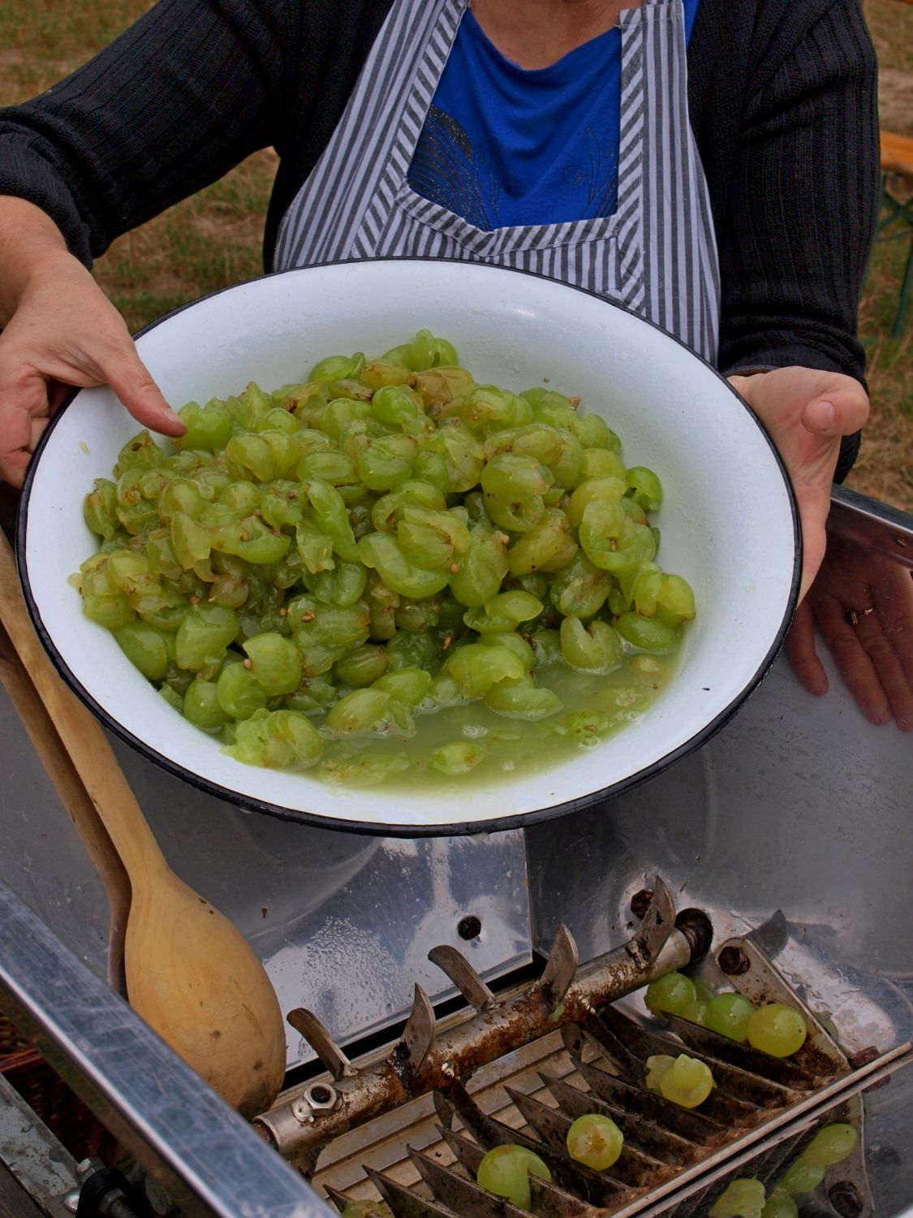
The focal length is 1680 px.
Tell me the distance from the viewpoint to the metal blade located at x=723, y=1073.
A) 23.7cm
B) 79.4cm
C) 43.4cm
B
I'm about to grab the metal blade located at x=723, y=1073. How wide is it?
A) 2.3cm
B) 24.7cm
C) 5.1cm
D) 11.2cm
A
